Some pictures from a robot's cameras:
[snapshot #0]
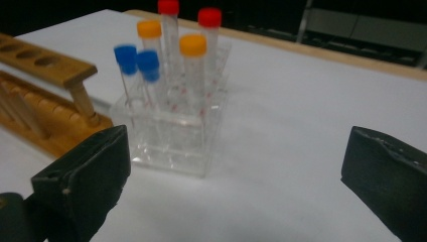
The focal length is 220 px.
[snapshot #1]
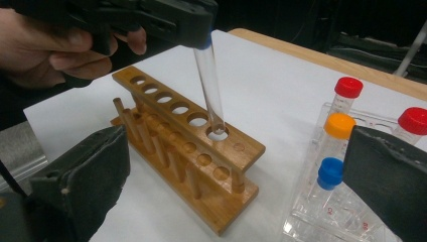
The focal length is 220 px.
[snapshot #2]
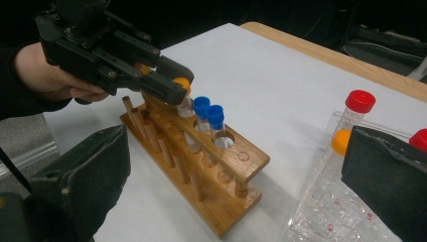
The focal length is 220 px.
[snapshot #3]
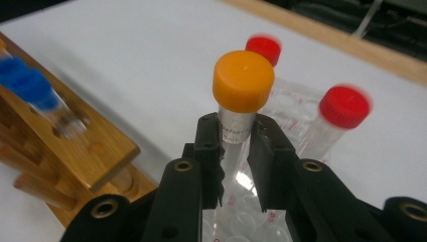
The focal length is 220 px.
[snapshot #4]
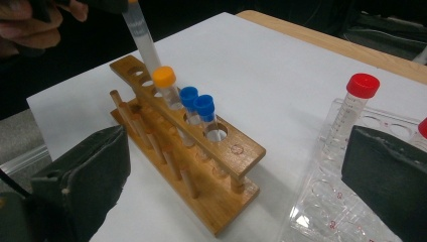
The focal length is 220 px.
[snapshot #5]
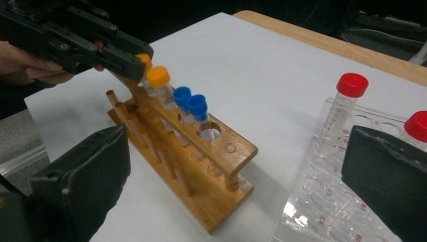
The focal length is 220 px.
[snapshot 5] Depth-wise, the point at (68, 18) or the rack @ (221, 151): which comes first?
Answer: The rack @ (221, 151) is in front.
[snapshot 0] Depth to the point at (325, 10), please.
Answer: Approximately 146.4 cm.
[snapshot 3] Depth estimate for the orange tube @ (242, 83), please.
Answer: Close to 5.7 cm.
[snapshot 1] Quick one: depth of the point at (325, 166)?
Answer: About 14.6 cm.
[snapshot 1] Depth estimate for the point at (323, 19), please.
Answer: Depth: 154.7 cm.
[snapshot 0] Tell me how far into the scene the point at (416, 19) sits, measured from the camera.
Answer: Somewhere near 154.5 cm.
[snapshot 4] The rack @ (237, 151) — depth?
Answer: Roughly 18.7 cm.
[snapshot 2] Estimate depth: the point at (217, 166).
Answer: I'd say 27.7 cm.
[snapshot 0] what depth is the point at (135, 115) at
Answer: 17.6 cm, roughly.
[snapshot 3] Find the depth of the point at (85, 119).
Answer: Depth: 14.8 cm.
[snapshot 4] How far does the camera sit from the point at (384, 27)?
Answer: 171.9 cm.
